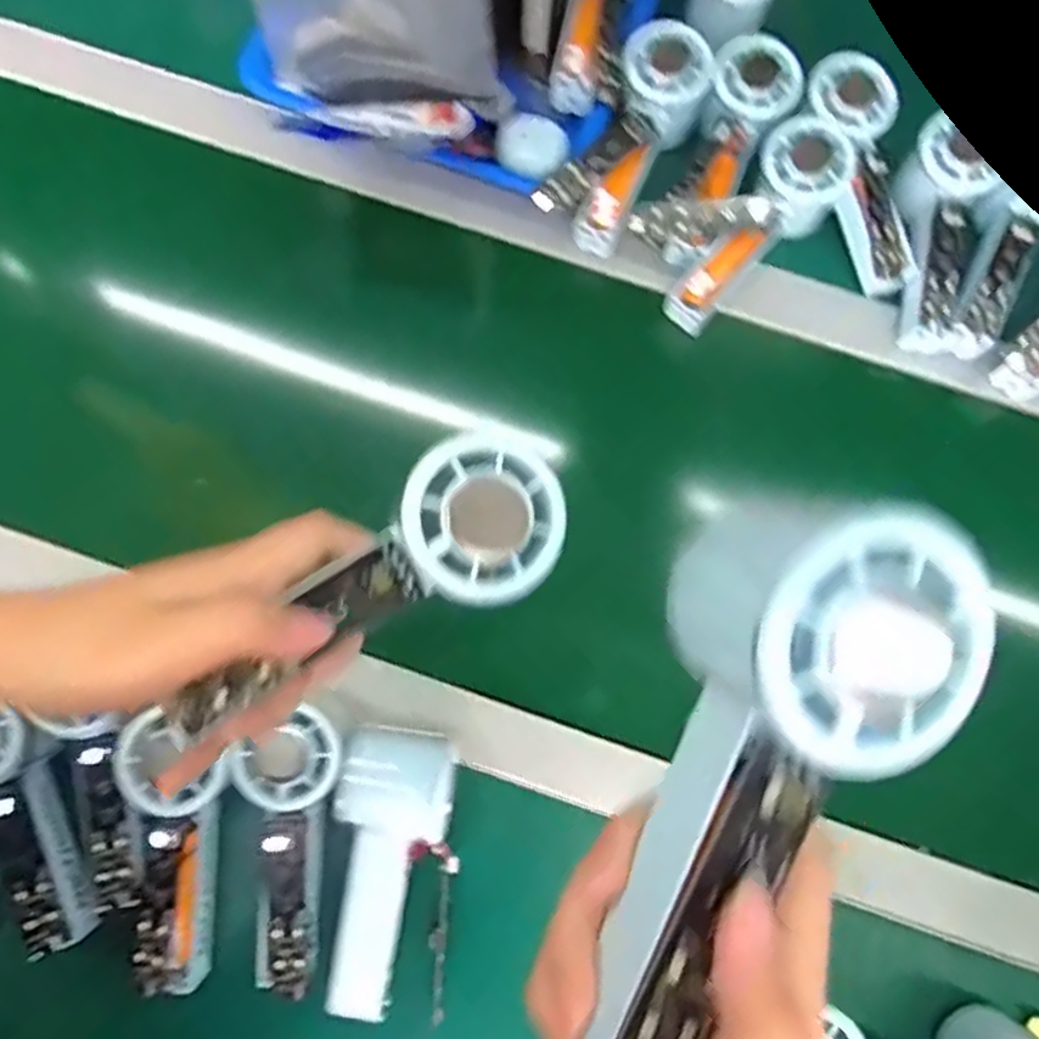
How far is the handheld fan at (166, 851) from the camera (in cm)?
41.8
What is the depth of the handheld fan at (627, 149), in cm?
52.9
